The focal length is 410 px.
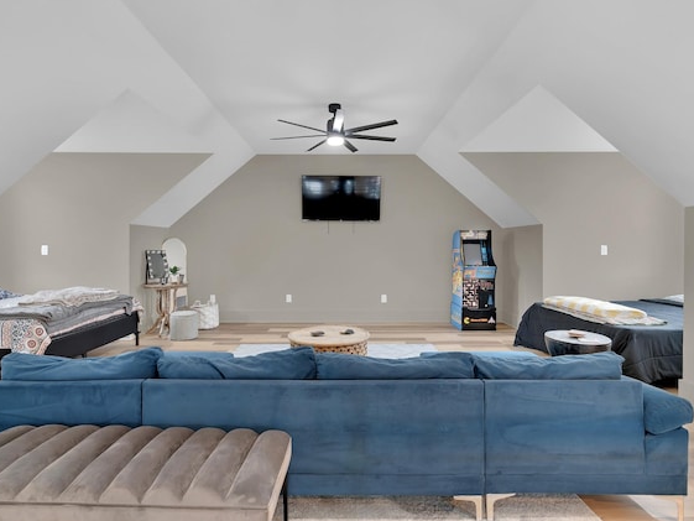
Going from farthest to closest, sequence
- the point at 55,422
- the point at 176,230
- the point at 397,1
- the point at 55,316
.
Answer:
the point at 176,230 → the point at 55,316 → the point at 397,1 → the point at 55,422

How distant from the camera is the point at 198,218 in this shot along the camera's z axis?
6.60 m

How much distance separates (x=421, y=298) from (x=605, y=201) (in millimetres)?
2888

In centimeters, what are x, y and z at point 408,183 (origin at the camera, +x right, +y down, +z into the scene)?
(99, -123, 667)

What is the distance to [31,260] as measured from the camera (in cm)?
557

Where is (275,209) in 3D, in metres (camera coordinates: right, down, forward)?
(-1.16, -0.82, 6.66)

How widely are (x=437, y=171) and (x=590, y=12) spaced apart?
164 inches

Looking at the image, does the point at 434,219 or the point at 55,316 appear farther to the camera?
the point at 434,219

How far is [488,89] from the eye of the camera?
3773mm

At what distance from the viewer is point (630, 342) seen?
141 inches

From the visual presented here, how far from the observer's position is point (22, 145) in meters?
3.05

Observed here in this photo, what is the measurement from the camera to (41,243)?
555 cm

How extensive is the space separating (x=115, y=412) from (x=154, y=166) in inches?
173

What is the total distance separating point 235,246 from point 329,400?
525 centimetres

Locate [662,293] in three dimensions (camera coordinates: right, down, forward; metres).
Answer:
(4.37, 0.46, 5.81)

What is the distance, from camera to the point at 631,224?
5733 mm

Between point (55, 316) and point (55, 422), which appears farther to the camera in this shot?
point (55, 316)

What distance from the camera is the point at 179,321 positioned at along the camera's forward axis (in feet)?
17.6

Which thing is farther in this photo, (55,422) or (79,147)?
(79,147)

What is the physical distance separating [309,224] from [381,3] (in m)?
4.32

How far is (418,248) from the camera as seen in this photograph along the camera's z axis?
21.9ft

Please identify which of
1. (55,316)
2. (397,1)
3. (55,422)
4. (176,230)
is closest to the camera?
(55,422)

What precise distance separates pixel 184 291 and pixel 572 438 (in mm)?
5891
